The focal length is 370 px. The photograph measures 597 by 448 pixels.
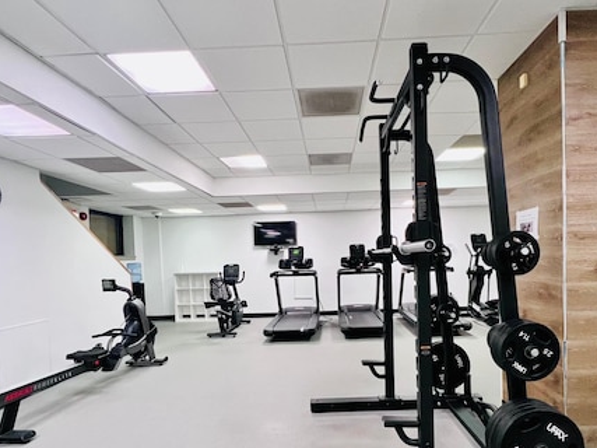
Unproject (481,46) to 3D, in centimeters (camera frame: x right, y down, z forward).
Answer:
(137, -128, 281)

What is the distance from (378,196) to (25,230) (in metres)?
5.92

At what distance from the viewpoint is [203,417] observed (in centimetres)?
337

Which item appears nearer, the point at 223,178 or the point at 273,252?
the point at 223,178

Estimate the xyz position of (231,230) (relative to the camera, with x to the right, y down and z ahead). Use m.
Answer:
(-1.76, 0.25, 9.97)

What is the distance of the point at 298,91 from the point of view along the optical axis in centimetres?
352

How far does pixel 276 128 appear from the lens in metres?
4.40

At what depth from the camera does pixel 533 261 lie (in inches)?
74.5

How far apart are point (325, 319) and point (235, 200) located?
3.57 m

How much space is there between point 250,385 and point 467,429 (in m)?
2.58

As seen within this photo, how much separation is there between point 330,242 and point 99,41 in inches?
298

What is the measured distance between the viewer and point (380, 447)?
8.55 ft

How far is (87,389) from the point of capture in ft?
14.5

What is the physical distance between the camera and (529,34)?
2.64m

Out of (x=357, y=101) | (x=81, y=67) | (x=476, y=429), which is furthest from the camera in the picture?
(x=357, y=101)

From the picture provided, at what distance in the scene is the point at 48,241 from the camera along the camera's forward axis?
511 cm

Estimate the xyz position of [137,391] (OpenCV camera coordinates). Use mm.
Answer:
(-1901, 2014, 4263)

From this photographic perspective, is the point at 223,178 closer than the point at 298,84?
No

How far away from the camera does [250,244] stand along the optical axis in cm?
992

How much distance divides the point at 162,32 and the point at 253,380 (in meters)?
3.72

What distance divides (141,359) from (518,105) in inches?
224

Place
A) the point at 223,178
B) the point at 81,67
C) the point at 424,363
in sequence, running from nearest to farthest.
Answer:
the point at 424,363 < the point at 81,67 < the point at 223,178

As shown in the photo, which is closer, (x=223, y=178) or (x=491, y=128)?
(x=491, y=128)
